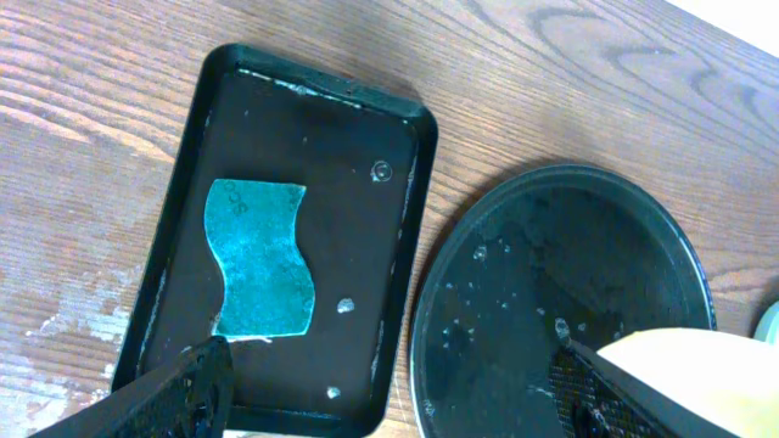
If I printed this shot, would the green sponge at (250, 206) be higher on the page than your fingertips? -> Yes.
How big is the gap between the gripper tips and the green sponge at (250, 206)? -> 22.4cm.
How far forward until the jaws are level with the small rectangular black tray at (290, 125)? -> 26.1cm.
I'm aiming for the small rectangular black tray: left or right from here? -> Left.
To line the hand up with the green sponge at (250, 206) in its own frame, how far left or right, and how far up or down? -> Left 10.4cm and down 4.6cm.
